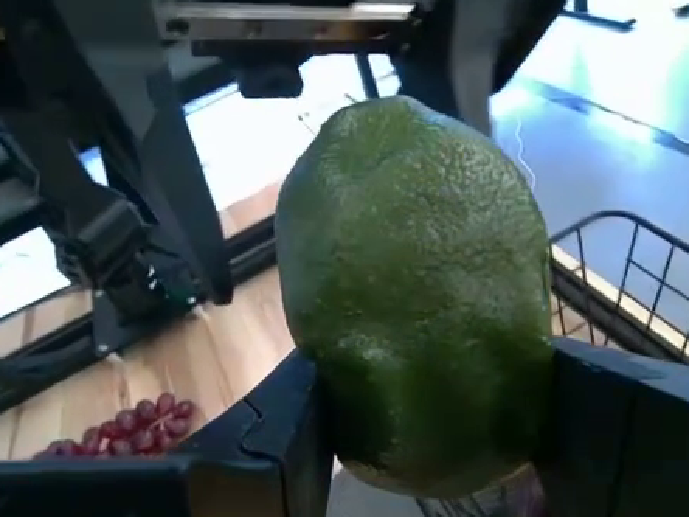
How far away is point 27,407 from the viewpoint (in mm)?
570

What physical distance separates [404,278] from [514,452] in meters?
0.036

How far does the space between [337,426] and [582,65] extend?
9.600 feet

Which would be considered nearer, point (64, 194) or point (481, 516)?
point (481, 516)

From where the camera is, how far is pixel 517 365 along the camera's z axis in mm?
82

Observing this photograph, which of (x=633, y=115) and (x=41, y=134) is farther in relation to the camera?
(x=633, y=115)

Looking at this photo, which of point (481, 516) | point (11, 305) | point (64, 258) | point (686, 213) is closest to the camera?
point (481, 516)

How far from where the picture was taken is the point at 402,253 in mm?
79

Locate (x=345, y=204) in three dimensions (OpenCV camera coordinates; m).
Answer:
(0.000, -0.009, 0.084)

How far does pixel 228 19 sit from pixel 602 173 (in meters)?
2.025

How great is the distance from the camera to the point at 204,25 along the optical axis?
151 millimetres

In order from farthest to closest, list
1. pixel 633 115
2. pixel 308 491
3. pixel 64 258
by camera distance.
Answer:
1. pixel 633 115
2. pixel 64 258
3. pixel 308 491

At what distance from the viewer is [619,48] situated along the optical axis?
2.555m

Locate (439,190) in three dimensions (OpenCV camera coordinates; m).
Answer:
(0.015, -0.011, 0.080)

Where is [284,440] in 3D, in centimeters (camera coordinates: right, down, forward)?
(-0.7, 2.2, 6.2)

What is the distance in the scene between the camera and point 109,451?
1.492 feet

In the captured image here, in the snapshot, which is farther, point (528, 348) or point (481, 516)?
point (481, 516)

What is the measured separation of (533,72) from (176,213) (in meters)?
2.907

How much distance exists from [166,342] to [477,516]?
38.8 centimetres

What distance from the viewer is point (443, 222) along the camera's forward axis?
3.10 inches

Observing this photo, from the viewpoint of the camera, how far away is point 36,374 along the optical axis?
0.571m

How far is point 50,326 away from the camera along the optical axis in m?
0.665

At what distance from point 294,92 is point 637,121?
2333 millimetres
